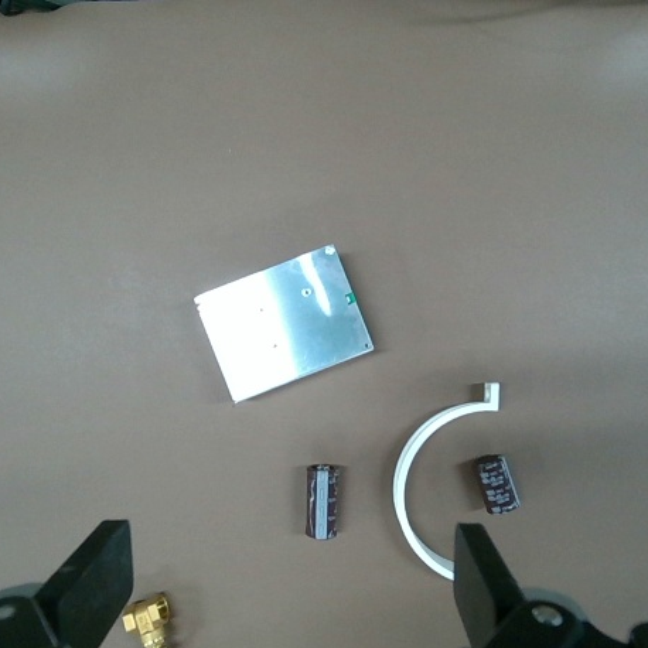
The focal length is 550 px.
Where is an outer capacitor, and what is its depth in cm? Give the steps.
Pixel: (323, 502)
Opposite edges: (323, 464), (323, 539)
Size in pixels = 539 - 464 = 75 px
True size ≈ 6.6 cm
Depth = focal length × true size / size in pixels = 550 × 6.6 / 75 = 48.4 cm
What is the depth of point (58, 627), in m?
0.11
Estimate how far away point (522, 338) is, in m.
0.51
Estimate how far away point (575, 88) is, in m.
0.51
